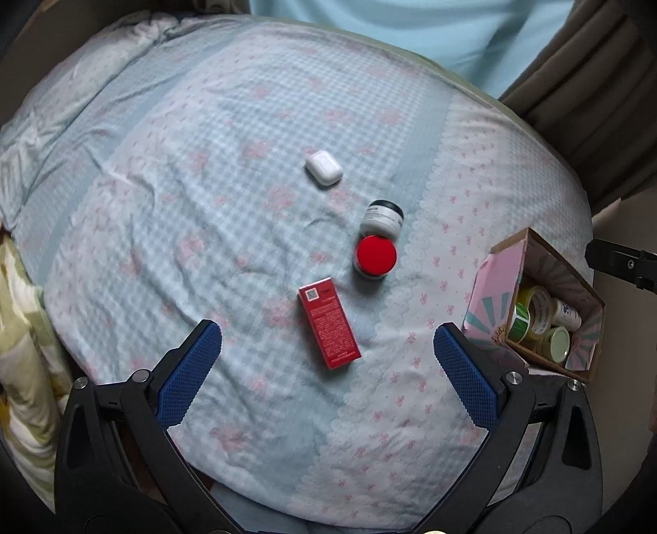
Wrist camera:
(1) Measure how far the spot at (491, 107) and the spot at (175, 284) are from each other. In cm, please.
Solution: Around 78.8 cm.
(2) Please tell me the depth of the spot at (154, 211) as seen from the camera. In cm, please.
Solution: Its depth is about 33.2 cm.
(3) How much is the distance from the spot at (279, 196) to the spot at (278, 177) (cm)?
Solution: My estimate is 3.4 cm.
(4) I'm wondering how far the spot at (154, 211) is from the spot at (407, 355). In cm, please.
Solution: Estimated: 43.9 cm.
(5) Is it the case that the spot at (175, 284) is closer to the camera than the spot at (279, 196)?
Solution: Yes.
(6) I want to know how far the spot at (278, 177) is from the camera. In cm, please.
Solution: Its depth is about 37.3 cm.
